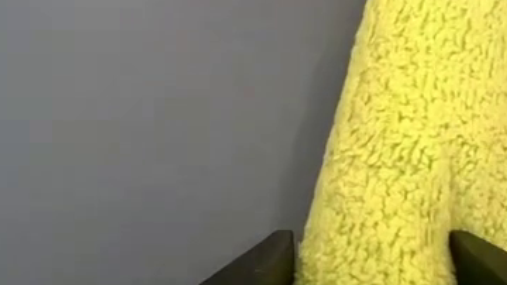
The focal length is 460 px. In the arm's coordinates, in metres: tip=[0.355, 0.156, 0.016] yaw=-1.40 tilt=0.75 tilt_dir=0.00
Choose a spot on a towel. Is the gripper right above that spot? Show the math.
Towel: pixel (435, 155)
Going straight down, the gripper lands at: (367, 250)
Gap right in the image ≈ 0.016 m
Gap up in the image ≈ 0.023 m
Image right, in the arm's axes = (cos(yaw), sin(yaw)) = (cos(-1.40), sin(-1.40)) = (0.170, -0.985)
Image up, in the arm's axes = (-sin(yaw), cos(yaw)) = (0.985, 0.170)
Move = gap right * image right + gap up * image up = 0.016 * (0.170, -0.985) + 0.023 * (0.985, 0.170) = (0.025, -0.012) m
Goal = tip + move = (0.355, 0.156) + (0.025, -0.012) = (0.380, 0.144) m
Length of the move = sqrt(0.025^2 + (-0.012)^2) = 0.028 m
Lined up (within 0.02 m)? 0.028 >= 0.02, so no
